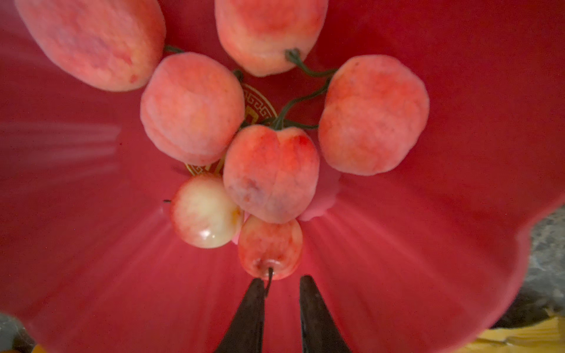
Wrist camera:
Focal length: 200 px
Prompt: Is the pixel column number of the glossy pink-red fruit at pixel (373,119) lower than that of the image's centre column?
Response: no

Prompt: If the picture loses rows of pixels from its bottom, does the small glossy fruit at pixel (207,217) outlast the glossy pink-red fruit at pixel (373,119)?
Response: no

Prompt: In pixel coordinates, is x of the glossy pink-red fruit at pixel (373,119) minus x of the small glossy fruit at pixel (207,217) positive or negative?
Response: positive

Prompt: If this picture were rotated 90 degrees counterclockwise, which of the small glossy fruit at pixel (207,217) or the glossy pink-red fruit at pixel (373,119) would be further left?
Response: the glossy pink-red fruit

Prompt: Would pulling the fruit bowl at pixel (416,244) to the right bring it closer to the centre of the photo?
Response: no

